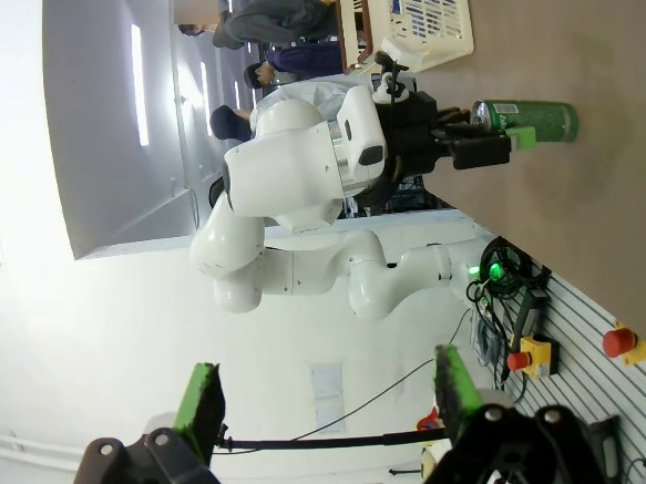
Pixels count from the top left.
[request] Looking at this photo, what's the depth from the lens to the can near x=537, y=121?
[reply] 1.3 ft
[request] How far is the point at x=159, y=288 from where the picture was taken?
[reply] 6.5 ft
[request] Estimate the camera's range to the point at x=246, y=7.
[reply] 5.6 ft
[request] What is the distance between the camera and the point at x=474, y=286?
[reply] 3.1 ft
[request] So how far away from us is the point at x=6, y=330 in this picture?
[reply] 6.8 ft
